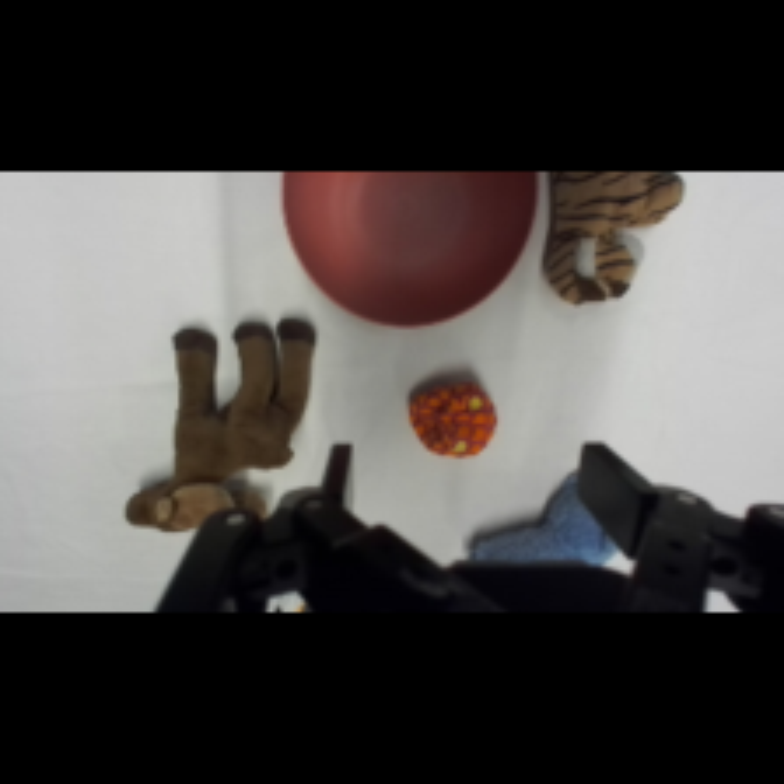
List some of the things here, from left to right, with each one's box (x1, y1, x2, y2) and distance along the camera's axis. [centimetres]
1. brown plush moose: [126, 318, 315, 532]; 35.5 cm
2. red bowl: [284, 172, 536, 326]; 35.0 cm
3. orange patterned ball: [410, 385, 497, 458]; 36.0 cm
4. tiger plush toy: [546, 172, 686, 304]; 30.1 cm

